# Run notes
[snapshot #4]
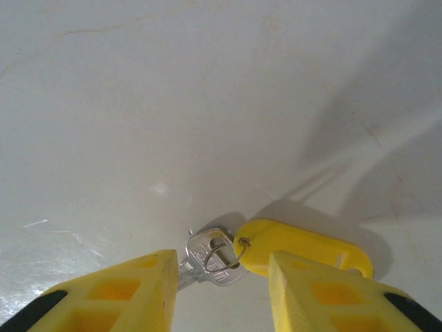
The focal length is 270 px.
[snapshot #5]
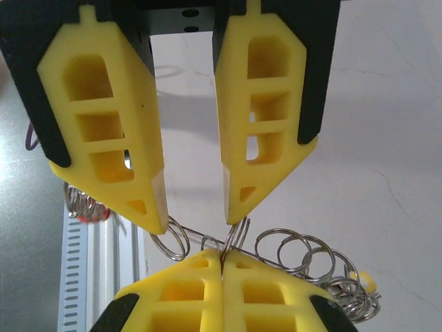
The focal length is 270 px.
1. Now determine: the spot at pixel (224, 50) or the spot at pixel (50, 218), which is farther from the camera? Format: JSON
{"value": "spot at pixel (50, 218)"}
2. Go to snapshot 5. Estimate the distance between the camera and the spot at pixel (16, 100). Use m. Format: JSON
{"value_m": 0.510}
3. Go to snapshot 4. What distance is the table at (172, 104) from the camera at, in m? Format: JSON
{"value_m": 0.098}
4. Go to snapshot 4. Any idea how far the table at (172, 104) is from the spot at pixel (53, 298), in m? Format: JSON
{"value_m": 0.067}
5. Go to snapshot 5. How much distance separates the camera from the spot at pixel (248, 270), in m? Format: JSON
{"value_m": 0.075}
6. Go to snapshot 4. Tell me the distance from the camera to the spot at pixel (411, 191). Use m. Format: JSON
{"value_m": 0.084}
